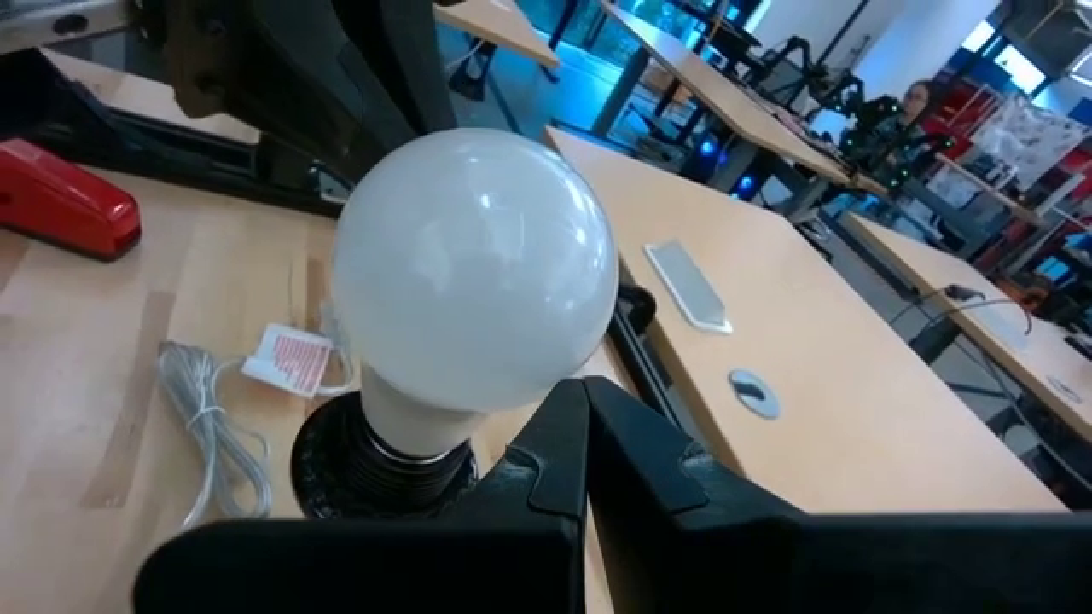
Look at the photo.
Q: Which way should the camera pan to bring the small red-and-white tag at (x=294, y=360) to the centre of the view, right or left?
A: left
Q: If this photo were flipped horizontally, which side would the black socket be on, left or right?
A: right
